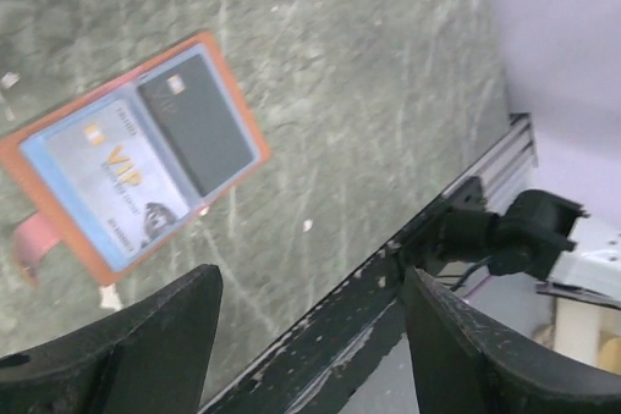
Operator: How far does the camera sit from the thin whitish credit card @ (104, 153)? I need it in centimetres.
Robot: Looks like 28.7 cm.
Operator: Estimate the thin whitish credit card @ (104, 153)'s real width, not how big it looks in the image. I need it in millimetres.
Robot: 54 mm, roughly.
